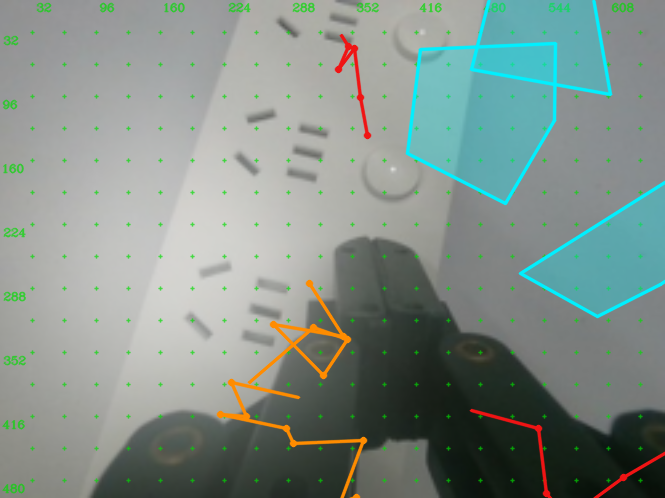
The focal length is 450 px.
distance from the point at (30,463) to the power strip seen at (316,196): 10.9 cm.
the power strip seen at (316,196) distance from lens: 11.9 cm.
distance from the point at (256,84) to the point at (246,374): 7.9 cm.
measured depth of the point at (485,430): 5.6 cm.
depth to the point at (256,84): 12.6 cm.
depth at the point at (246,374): 10.6 cm.
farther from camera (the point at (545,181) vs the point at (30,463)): The point at (545,181).
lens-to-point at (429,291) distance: 7.9 cm.
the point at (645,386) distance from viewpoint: 14.5 cm.
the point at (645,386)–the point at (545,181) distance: 7.3 cm.
